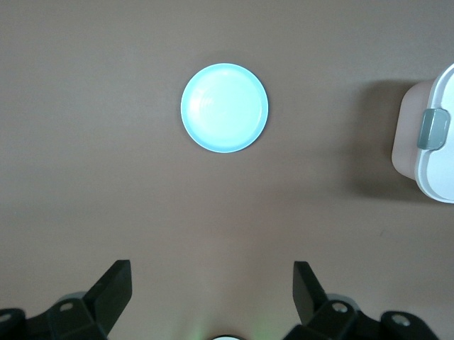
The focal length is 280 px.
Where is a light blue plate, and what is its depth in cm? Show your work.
Location: (224, 100)
Endpoints: (224, 64), (224, 152)
Size in pixels = 152 - 64 = 88 px
True size ~ 18.5 cm
Distance from the camera = focal length * true size / size in pixels = 280 * 18.5 / 88 = 58.9 cm
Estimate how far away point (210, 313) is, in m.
0.690
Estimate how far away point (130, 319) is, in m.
0.705
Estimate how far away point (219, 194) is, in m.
0.632
